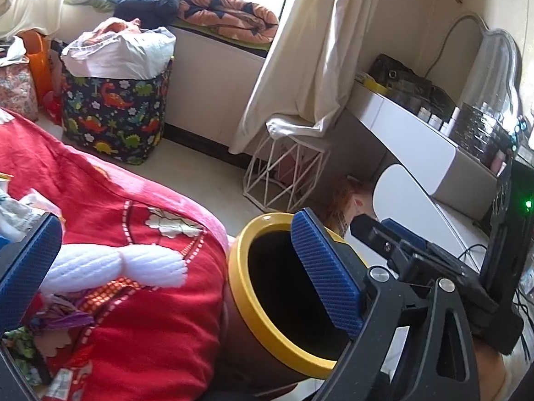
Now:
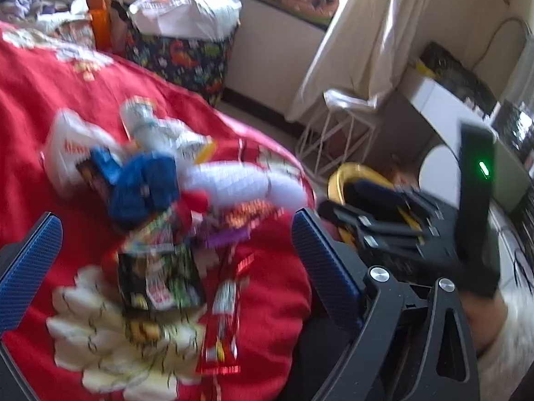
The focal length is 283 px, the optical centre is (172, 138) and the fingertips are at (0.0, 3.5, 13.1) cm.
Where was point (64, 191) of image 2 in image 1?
out of view
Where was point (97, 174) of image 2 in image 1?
out of view
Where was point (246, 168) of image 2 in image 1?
[97, 246]
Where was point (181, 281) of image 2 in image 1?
[22, 361]
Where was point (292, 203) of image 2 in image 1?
[162, 278]
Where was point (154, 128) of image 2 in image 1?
[1, 205]
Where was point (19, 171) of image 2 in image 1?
out of view
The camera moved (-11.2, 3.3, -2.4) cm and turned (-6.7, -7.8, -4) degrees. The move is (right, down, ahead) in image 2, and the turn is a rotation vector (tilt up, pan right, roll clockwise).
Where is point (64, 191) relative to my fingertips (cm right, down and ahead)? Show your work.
Same point in image 1: out of view, so can't triangulate
Depth ≈ 21.4 cm
Right of the camera ≈ -8.7 cm
Down from the camera ≈ 4.3 cm
Offset = (right, down, depth) - fingertips = (-8.7, 4.3, 21.4) - (0.0, 3.5, 13.1) = (-8.7, 0.8, 8.3) cm
Between the fingers? no
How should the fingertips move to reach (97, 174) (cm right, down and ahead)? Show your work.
Same point in image 1: out of view, so can't triangulate
Depth ≈ 21.3 cm
Right of the camera ≈ -5.8 cm
Down from the camera ≈ 2.7 cm
Offset = (right, down, depth) - fingertips = (-5.8, 2.7, 21.3) - (0.0, 3.5, 13.1) = (-5.8, -0.8, 8.2) cm
Between the fingers? no
